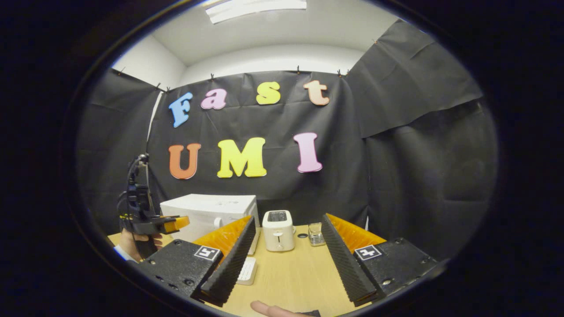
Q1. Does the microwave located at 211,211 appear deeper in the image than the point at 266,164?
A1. no

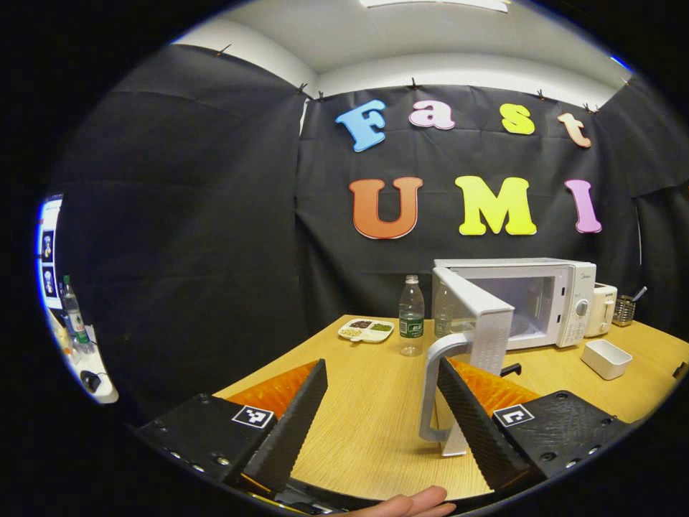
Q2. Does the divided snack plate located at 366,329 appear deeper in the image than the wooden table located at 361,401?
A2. yes

